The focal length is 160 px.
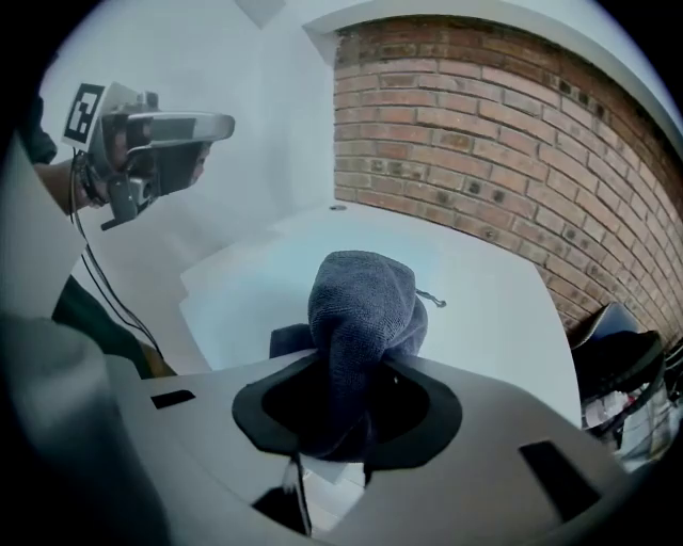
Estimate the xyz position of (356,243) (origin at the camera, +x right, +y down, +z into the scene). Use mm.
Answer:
(29, -61, 391)

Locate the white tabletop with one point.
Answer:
(495, 309)

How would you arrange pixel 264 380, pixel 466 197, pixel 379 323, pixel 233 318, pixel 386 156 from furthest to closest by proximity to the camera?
pixel 386 156 > pixel 466 197 > pixel 233 318 > pixel 379 323 > pixel 264 380

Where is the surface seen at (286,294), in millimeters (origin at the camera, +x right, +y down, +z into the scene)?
(-99, 44, 263)

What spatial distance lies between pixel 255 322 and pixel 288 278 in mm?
101

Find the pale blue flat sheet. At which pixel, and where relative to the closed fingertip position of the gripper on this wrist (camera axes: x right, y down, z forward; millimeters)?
(240,303), offset (-170, 6, 136)

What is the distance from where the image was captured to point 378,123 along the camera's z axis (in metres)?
0.42

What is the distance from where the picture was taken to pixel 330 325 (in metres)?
0.09

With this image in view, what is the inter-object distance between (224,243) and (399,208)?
1.907ft

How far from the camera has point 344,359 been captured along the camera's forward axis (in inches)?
3.09

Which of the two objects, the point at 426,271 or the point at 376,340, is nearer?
the point at 376,340

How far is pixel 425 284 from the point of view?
28.9 centimetres

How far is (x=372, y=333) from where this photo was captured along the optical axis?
7.9cm

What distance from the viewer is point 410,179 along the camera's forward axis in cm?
48.2

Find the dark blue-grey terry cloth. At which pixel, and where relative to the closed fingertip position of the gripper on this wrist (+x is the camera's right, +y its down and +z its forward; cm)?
(363,303), offset (1.7, -3.4, -2.1)

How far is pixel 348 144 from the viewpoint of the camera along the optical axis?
51.9 cm

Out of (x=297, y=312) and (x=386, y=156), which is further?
(x=386, y=156)

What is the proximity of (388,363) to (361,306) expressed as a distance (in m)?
0.03

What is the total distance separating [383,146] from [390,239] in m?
0.34

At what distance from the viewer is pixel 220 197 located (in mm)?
335
